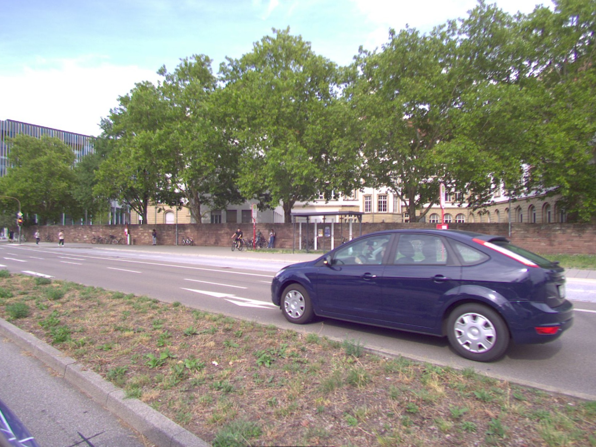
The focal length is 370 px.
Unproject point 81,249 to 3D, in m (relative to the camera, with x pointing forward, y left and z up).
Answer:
(37.67, 22.22, -2.61)

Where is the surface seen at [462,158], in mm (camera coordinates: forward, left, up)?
(22635, -9910, 3828)

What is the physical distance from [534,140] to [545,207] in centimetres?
2423

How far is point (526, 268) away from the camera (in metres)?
3.89

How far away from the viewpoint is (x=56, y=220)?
5557 centimetres

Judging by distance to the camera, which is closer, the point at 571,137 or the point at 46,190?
the point at 571,137

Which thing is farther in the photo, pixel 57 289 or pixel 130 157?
pixel 130 157

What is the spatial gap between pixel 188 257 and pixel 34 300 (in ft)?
61.0

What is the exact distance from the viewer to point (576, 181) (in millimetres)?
25465

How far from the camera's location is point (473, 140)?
24540mm

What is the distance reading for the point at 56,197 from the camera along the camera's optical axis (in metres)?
52.4

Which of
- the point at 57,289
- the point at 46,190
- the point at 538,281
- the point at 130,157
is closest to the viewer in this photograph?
the point at 538,281

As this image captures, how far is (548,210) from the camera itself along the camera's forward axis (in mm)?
43252

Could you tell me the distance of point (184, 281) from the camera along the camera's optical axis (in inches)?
456

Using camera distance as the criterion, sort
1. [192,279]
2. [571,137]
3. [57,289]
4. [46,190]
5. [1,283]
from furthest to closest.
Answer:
[46,190] > [571,137] > [192,279] > [1,283] > [57,289]

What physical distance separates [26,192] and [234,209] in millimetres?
28265

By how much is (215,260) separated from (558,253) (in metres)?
21.2

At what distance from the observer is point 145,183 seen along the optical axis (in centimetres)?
3484

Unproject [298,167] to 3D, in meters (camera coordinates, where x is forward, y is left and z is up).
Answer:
(24.89, -0.02, 3.61)

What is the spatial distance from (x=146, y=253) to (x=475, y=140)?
83.4 feet

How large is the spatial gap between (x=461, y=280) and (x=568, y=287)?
97cm

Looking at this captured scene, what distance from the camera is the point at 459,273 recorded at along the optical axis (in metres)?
4.27

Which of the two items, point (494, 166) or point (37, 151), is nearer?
point (494, 166)
